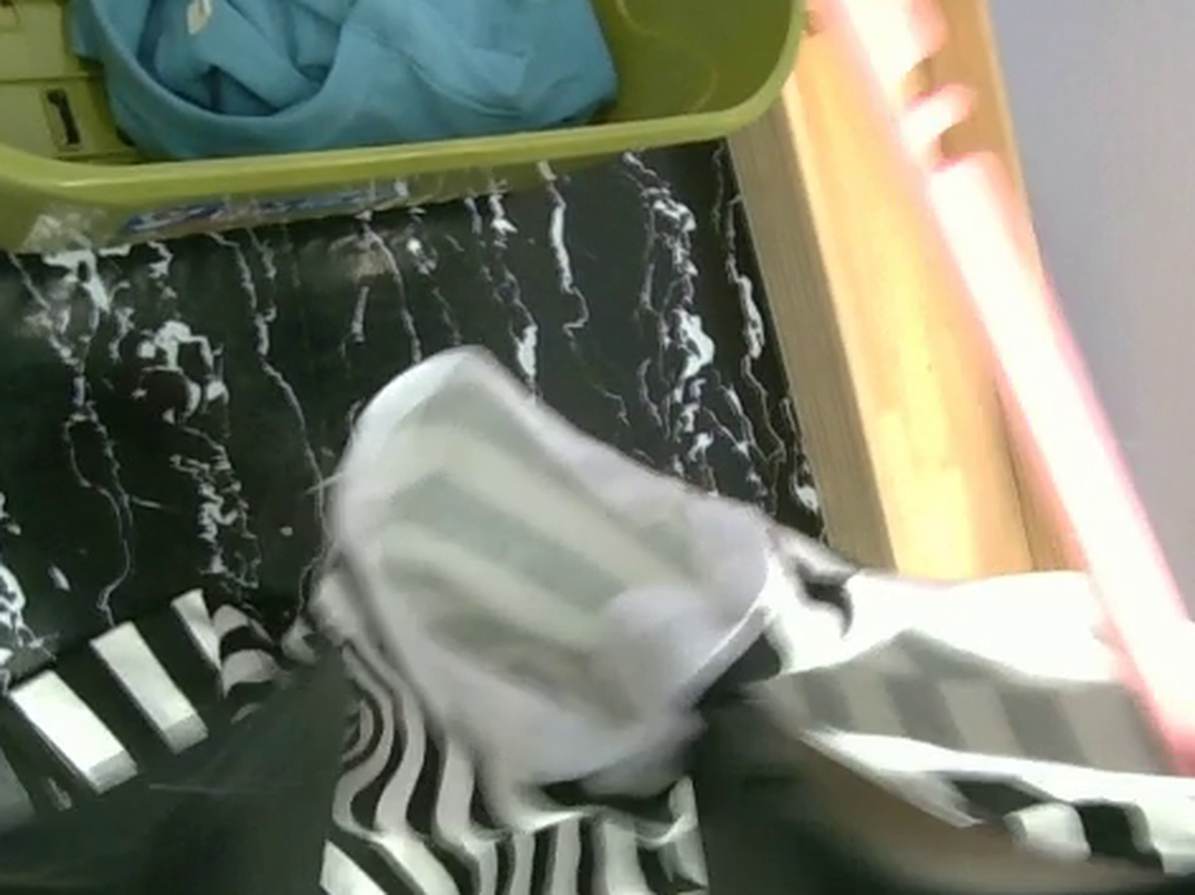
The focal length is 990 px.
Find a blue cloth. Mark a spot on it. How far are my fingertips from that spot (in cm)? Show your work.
Where the fingertips would meet: pixel (516, 655), depth ≈ 14.9 cm
Blue cloth: pixel (247, 29), depth ≈ 39.5 cm
Ahead = object depth - fingertip depth = 39.5 - 14.9 = 24.6 cm
Right of the fingertips ≈ -11.1 cm
Down from the fingertips ≈ -22.0 cm
Distance = √(ahead² + right² + down²) = √(24.6² + (-11.1)² + (-22.0)²) = 34.8 cm
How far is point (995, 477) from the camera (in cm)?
78.4
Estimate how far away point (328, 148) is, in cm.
41.1
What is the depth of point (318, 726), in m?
0.107
